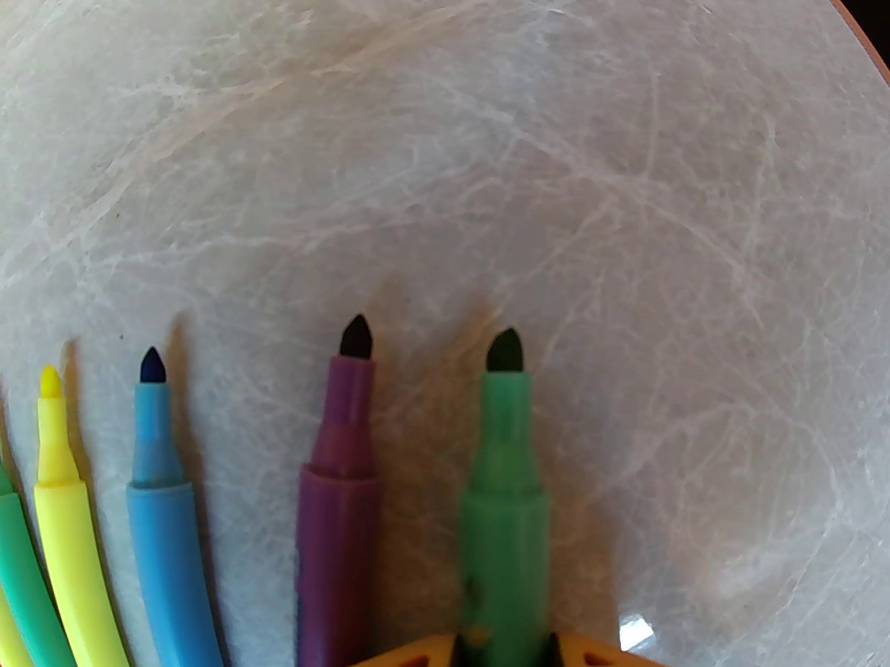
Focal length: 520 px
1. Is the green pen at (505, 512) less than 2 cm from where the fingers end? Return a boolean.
false
